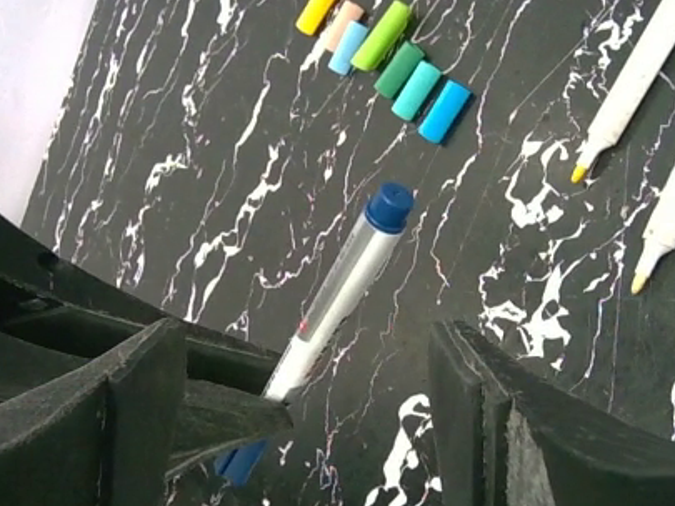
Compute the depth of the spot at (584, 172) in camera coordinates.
27.0 cm.

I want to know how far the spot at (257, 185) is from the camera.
Around 43.5 cm.

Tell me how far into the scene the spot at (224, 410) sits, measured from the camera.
Its depth is about 18.6 cm.

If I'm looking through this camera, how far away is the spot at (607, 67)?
I'd say 27.5 cm.

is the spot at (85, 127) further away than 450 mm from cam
yes

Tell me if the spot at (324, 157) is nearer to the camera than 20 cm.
no

